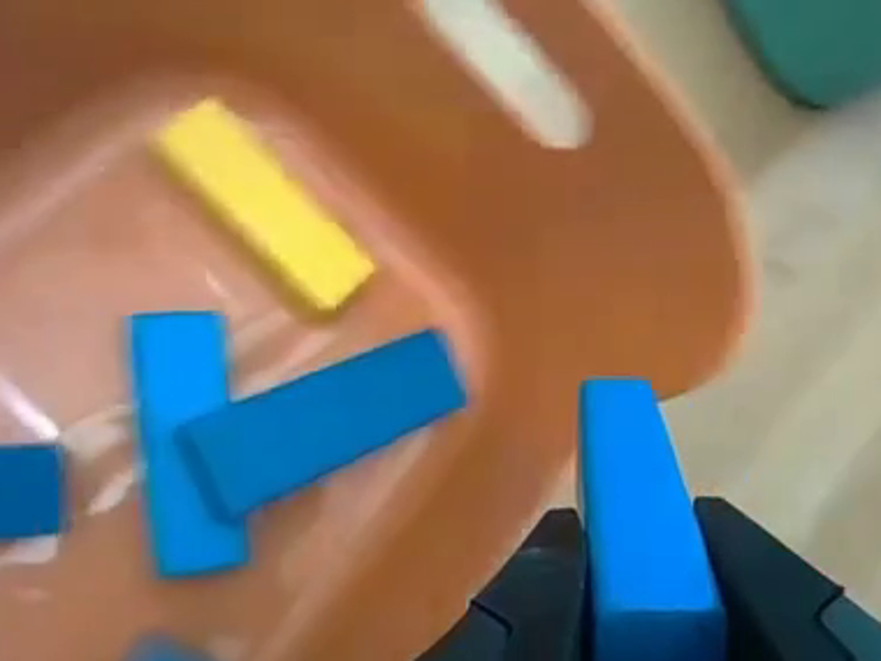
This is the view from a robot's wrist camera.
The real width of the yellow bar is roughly 2.5 cm.
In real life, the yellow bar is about 7.2 cm long.
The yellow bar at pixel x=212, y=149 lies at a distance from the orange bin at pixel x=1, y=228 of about 6.2 cm.
